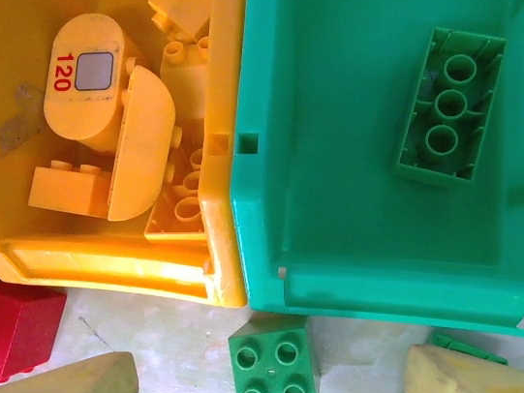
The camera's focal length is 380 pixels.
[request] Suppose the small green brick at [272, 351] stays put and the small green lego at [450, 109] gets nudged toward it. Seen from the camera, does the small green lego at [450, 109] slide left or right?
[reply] left
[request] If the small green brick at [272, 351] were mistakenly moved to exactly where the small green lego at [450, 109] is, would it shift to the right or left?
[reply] right
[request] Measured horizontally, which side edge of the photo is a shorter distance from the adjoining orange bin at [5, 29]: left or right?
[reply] left
